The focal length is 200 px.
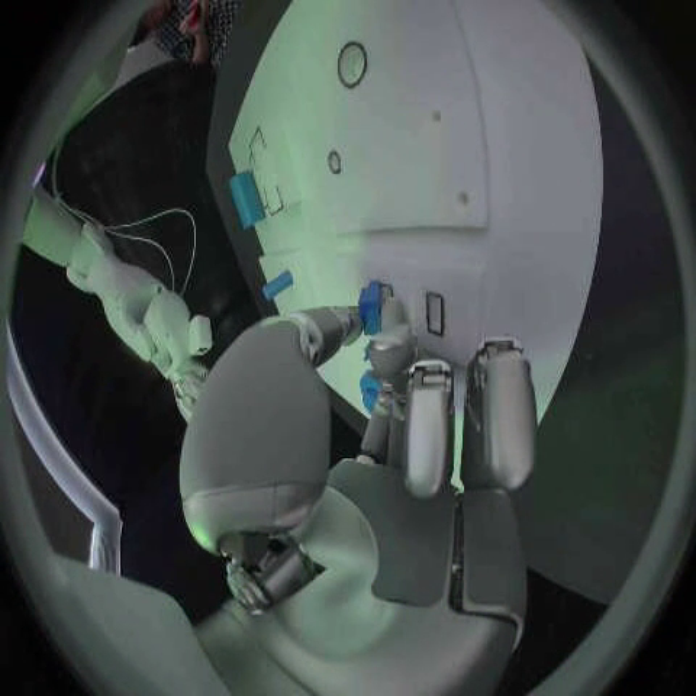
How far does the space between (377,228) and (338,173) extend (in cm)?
4.1

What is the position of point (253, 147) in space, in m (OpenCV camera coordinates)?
(-0.097, -0.160, 0.142)

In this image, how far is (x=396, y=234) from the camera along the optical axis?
11.0 cm

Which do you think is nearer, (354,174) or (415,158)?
(415,158)

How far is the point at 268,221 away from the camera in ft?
0.766

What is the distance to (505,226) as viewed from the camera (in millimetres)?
65

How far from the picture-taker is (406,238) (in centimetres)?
10.7

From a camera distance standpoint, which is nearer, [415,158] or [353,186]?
[415,158]

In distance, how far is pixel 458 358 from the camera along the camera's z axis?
112 millimetres

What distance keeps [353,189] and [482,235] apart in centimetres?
7.9

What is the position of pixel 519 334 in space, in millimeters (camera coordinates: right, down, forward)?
(89, -6, 81)

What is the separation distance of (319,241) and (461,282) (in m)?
0.129

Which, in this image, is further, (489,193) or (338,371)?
(338,371)

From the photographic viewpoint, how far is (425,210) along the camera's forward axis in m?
0.084

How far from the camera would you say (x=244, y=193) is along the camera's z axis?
19.9 centimetres

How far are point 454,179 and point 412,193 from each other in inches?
0.90

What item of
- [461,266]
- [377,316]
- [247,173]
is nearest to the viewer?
[461,266]

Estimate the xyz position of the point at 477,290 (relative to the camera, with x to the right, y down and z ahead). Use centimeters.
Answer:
(6.4, -2.3, 8.6)

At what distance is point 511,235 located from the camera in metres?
0.065

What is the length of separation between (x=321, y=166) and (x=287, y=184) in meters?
0.049

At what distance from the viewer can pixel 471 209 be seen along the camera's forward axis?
0.223 feet

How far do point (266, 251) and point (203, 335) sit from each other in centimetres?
15.3

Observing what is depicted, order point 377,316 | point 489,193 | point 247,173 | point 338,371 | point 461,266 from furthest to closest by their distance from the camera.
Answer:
point 338,371 → point 247,173 → point 377,316 → point 461,266 → point 489,193
